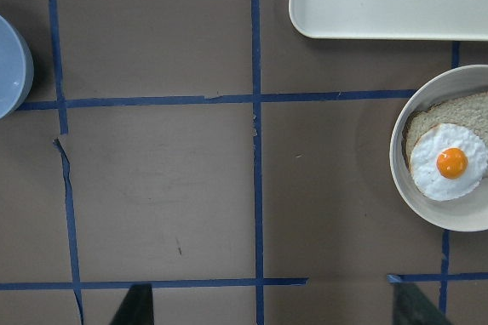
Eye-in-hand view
Along the gripper's pointing direction, the fried egg lies ahead of the fingertips by 0.303m.
Depth aside, aligning with the fried egg needs a move of 0.230m right and 0.020m up.
